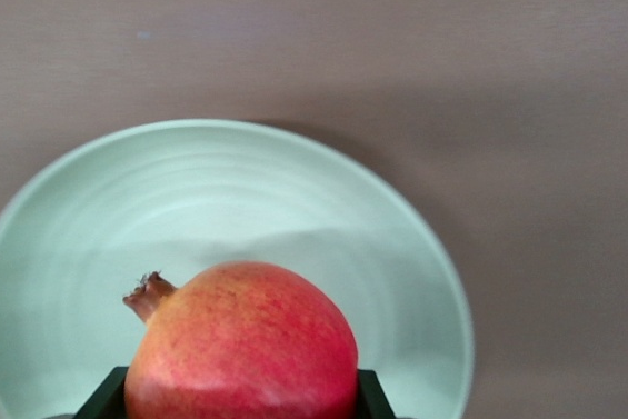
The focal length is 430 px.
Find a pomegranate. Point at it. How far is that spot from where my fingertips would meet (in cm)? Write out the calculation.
Where the fingertips would meet: at (247, 382), depth ~ 16.4 cm
Pomegranate: at (242, 379), depth ~ 11.6 cm
Ahead = object depth - fingertip depth = 11.6 - 16.4 = -4.8 cm
Right of the fingertips ~ 0.2 cm
Down from the fingertips ~ -1.8 cm
Total distance = sqrt(ahead**2 + right**2 + down**2) = sqrt((-4.8)**2 + 0.2**2 + (-1.8)**2) = 5.1 cm
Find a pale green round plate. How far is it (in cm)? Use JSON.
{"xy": [173, 197], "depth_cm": 19.5}
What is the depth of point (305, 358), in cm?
12.2
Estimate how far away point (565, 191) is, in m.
0.191
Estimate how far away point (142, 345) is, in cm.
13.1
